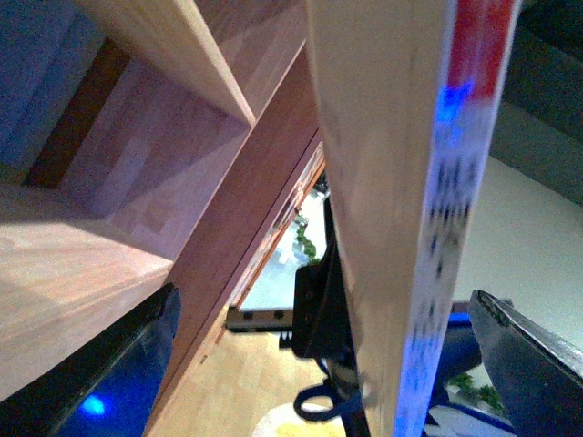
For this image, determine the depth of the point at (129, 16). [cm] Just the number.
43.1
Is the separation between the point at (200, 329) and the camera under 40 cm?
No.
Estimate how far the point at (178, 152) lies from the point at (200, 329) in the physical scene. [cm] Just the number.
38.4
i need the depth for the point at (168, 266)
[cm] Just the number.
71.8
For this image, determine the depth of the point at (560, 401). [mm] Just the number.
73
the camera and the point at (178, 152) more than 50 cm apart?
Yes.
